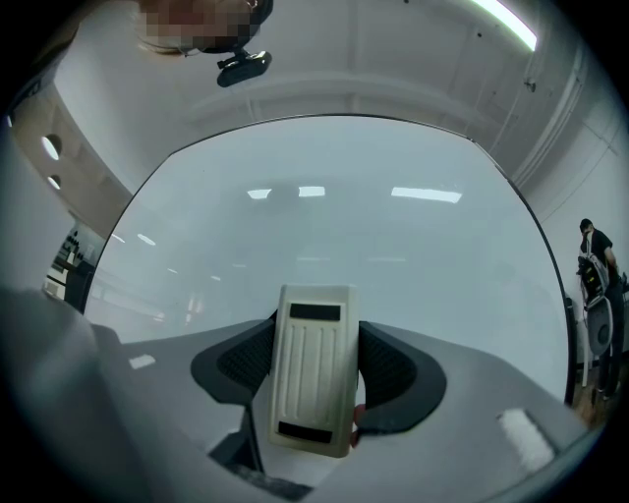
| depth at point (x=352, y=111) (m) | 0.370 |
